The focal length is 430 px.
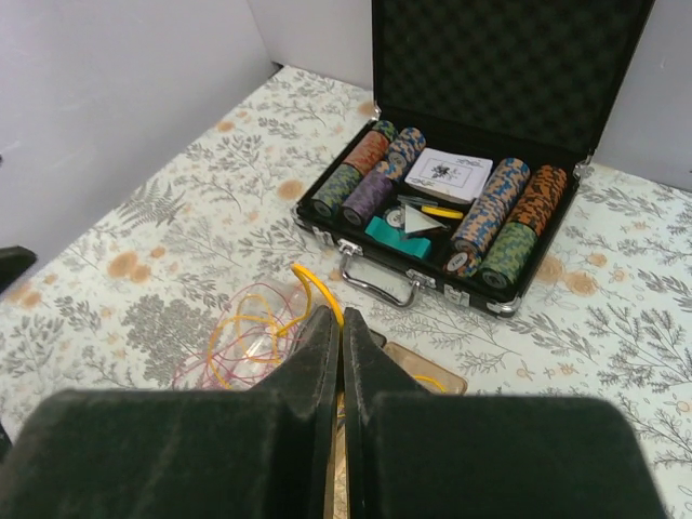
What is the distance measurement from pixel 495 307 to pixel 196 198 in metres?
0.47

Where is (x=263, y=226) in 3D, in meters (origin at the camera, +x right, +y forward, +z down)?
(-0.117, 0.597, -0.053)

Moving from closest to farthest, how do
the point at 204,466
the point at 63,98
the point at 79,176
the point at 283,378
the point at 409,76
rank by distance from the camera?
1. the point at 204,466
2. the point at 283,378
3. the point at 409,76
4. the point at 63,98
5. the point at 79,176

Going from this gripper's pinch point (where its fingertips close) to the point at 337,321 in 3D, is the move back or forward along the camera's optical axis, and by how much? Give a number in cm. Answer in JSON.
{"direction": "back", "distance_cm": 1.8}

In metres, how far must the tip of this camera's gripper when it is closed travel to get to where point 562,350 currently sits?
0.35

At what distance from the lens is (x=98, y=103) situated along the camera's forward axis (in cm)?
65.0

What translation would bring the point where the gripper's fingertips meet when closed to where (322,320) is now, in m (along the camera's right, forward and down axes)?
(-0.006, -0.019, -0.002)

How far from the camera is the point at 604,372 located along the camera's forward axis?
401 mm

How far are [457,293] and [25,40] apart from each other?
0.64 metres

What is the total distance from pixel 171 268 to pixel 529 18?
20.89 inches

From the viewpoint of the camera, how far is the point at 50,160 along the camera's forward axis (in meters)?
0.63

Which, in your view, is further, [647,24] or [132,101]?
[132,101]

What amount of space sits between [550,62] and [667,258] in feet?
0.81

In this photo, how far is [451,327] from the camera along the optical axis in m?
0.46

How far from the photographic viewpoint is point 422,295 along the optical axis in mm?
485

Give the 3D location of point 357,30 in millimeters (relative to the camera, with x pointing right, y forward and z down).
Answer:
(17, 657, -364)

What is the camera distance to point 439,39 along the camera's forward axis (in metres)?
0.52

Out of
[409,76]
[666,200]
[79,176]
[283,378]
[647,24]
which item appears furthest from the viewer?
[79,176]

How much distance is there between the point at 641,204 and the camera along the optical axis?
0.49 metres

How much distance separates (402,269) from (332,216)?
0.394 ft

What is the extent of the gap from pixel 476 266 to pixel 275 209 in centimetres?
29.9

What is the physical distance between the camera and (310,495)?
0.192 feet

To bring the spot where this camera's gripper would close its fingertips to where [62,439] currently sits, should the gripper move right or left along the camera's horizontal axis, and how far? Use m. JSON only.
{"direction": "left", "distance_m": 0.020}

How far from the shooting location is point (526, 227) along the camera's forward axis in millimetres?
454

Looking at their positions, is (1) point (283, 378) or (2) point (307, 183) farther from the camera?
(2) point (307, 183)

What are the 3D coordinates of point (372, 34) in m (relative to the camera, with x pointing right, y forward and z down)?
(0.034, 0.549, -0.300)

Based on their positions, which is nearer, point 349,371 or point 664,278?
point 349,371
